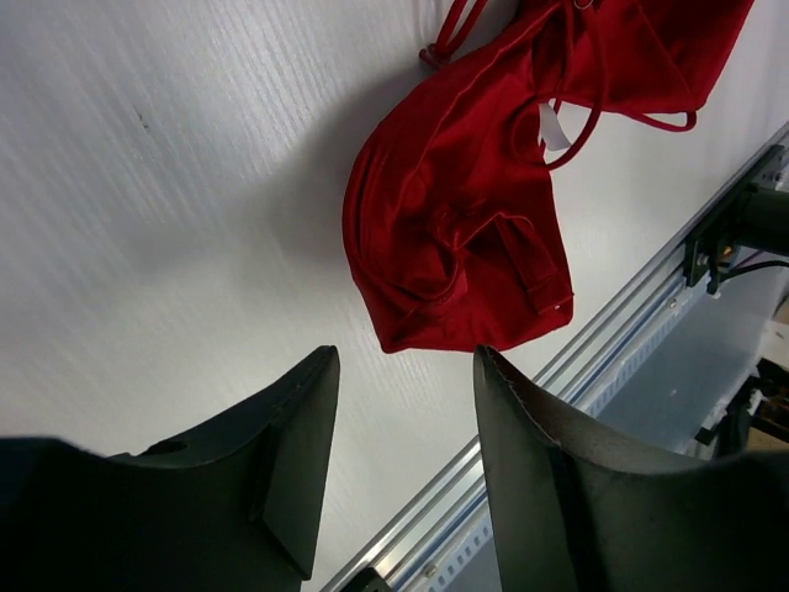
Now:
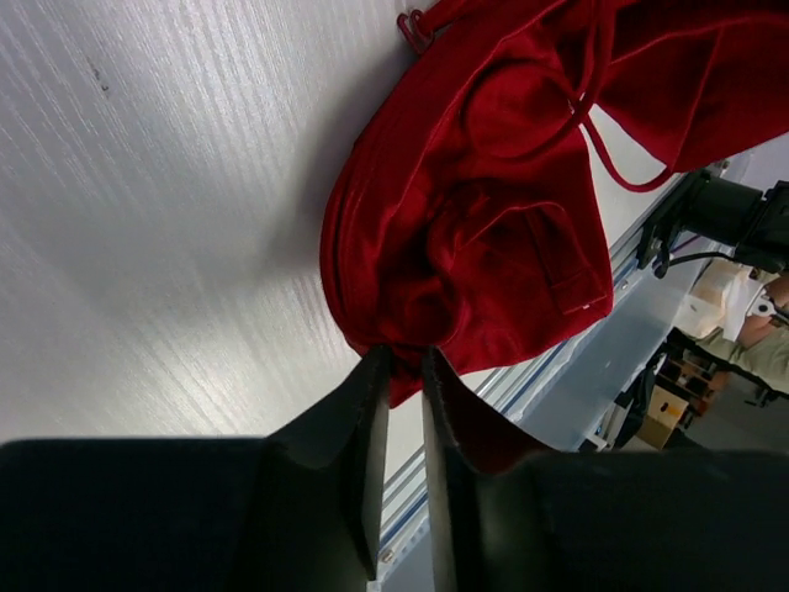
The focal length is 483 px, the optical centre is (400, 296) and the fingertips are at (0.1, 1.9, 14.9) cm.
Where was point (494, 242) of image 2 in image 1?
[475, 251]
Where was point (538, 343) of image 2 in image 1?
[515, 335]
